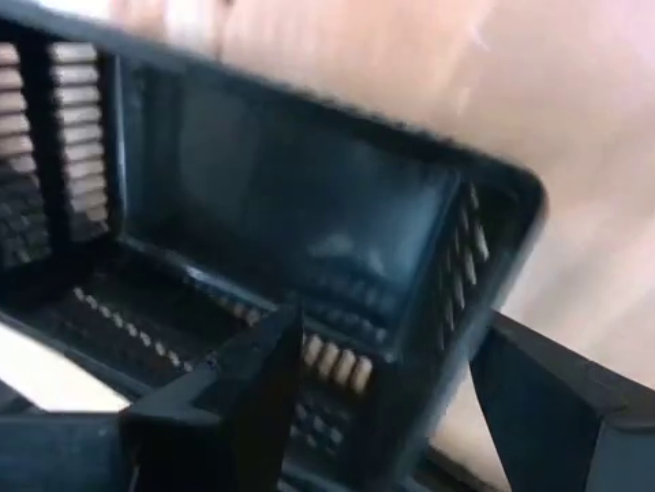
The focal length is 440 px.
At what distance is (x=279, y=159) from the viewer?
0.162 meters

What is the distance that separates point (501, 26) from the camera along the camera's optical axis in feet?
0.376

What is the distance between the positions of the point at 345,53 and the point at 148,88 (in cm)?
8.3

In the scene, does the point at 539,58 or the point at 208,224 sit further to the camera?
the point at 208,224

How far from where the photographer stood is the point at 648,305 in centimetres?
13.2

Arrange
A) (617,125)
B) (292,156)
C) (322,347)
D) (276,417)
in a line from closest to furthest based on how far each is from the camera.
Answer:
(276,417), (617,125), (292,156), (322,347)

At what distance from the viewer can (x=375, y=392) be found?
0.585ft

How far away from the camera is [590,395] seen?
6.0 cm

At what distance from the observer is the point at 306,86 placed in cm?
14.3

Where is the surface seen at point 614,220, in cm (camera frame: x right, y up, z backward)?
(8.4, 0.7, -12.5)

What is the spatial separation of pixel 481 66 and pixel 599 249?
0.066m

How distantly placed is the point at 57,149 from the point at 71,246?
0.044 metres

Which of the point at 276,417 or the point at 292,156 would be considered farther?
the point at 292,156

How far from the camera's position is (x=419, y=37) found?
123 millimetres

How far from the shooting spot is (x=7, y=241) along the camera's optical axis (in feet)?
0.607

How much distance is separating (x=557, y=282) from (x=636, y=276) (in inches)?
0.88

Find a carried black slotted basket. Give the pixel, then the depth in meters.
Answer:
(319, 234), 0.170 meters

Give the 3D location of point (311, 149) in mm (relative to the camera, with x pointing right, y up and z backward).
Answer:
(-5, 34, -155)
